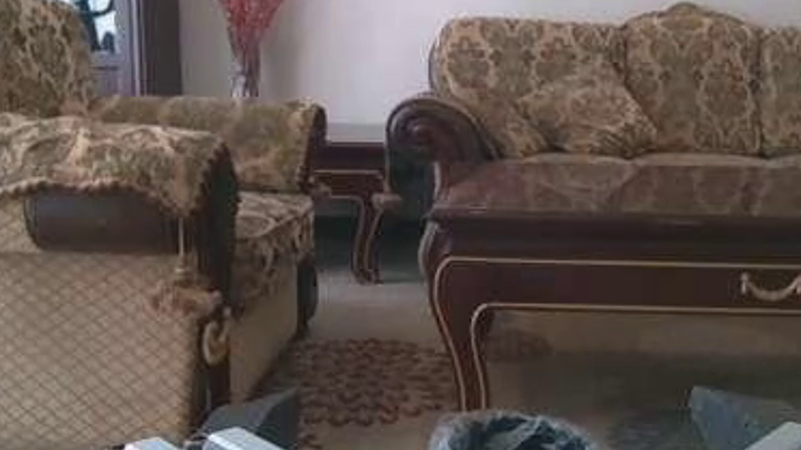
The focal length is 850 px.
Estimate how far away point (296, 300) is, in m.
2.281
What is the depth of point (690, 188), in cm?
195.6
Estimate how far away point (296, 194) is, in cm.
215.5
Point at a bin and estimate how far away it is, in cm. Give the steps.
Pixel: (511, 442)
Edges: (429, 444), (593, 444)
Span in the image = 593 - 429 = 164 px
Actual span ≈ 23.6 cm
Distance = focal length × actual span / span in the image = 850 × 23.6 / 164 = 122.3 cm
